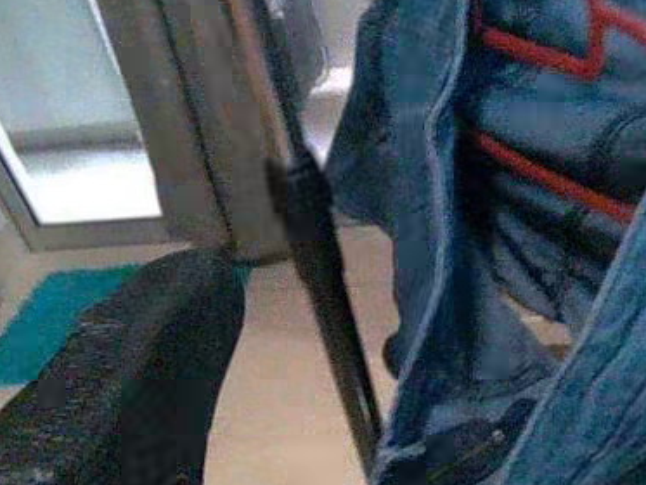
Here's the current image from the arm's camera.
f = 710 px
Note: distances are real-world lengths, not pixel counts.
Find the distance between the spot at pixel (175, 260) and the spot at pixel (127, 305).
1.4 cm
Tell me the distance between the spot at pixel (59, 423) and the spot at pixel (156, 331).
1.4 cm
Along the viewing direction, how far away is the spot at pixel (156, 331)?
7.5 cm
Find the depth of the spot at pixel (82, 473).
6.4 cm
Which is further into the scene, the spot at pixel (175, 260) or the spot at pixel (59, 423)?
The spot at pixel (175, 260)
Checking: how far is the spot at pixel (205, 343) from my camera right now?
8.0 cm
Give the depth of the spot at pixel (70, 411) relative to the camera.
6.6 cm
Give the depth of the spot at pixel (127, 305) relative to the camera.
8.1 cm
